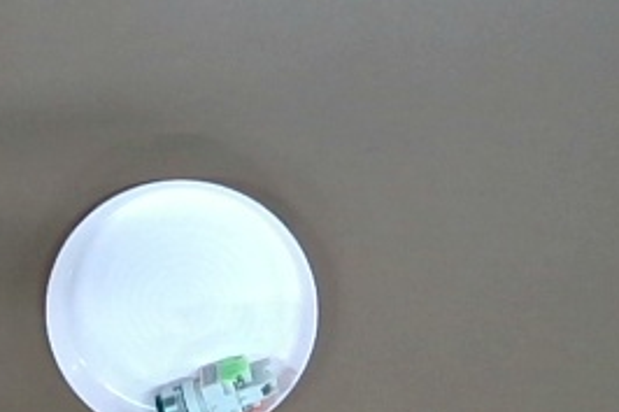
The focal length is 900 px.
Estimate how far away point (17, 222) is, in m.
0.620
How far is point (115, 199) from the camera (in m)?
0.604
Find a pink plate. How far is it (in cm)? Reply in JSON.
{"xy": [140, 285], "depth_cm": 62.0}
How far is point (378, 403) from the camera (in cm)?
63.2
